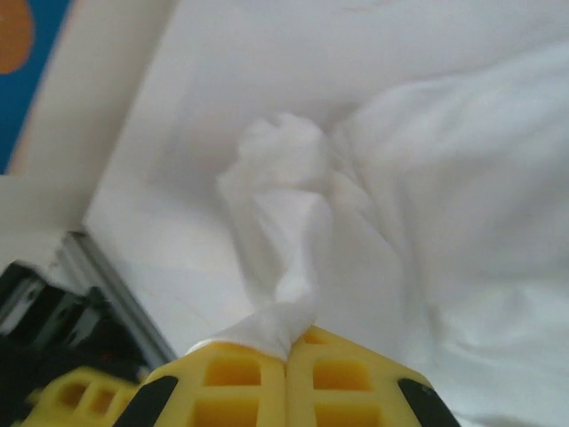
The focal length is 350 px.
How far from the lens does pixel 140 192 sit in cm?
53.6

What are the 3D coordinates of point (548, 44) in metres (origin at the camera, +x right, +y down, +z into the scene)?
(0.172, -0.109, 0.224)

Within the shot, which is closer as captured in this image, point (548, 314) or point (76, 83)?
point (548, 314)

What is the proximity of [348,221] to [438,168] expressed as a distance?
0.206 feet

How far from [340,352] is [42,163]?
0.729m

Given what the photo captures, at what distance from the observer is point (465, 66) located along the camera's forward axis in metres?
0.256

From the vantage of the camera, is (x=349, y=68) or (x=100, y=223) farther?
(x=100, y=223)

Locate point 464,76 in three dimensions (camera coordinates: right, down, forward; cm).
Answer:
(13.3, -10.0, 25.3)

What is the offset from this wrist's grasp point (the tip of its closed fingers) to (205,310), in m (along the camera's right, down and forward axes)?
(-0.083, 0.069, 0.277)

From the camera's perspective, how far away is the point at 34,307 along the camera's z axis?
160 mm

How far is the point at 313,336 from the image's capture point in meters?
0.082

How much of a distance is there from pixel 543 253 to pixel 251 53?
0.382 m

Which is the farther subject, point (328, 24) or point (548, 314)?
point (328, 24)

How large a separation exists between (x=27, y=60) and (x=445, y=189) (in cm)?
67.8

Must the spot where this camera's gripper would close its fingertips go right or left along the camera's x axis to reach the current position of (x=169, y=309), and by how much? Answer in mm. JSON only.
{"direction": "left", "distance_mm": 137}

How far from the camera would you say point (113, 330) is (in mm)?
480

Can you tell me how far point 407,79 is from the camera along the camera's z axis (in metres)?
0.285

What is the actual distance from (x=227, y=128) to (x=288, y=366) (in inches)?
15.51

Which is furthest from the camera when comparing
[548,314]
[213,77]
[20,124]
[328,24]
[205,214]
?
[20,124]

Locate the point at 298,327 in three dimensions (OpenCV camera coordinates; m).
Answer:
(0.004, 0.026, 0.080)

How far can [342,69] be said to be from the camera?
0.333m

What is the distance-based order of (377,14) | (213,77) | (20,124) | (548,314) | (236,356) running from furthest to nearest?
1. (20,124)
2. (213,77)
3. (377,14)
4. (548,314)
5. (236,356)

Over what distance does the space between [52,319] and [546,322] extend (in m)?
0.250

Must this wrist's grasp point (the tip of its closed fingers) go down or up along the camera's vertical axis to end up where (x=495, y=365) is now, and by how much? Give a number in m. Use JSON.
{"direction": "down", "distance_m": 0.051}

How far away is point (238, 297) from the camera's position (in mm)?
343

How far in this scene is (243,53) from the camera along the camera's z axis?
0.449 meters

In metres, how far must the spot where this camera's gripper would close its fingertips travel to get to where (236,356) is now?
0.025
